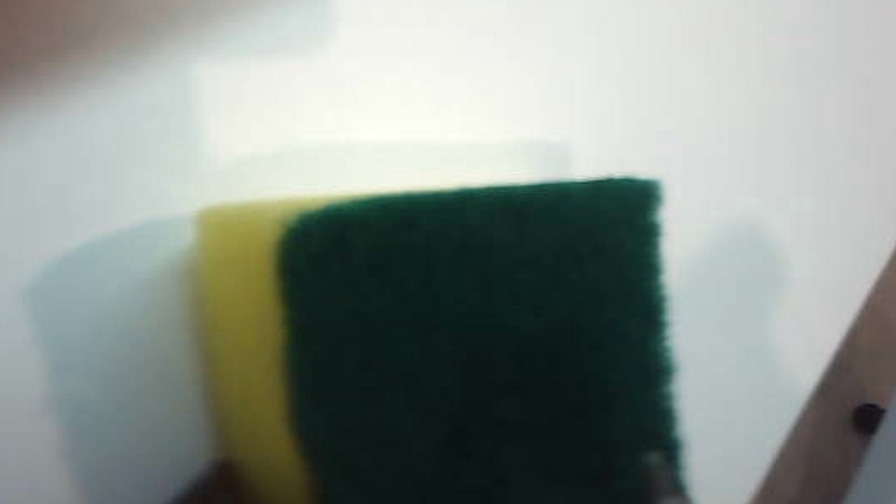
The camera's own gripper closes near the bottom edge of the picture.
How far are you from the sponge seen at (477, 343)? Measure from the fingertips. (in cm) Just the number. 1.9
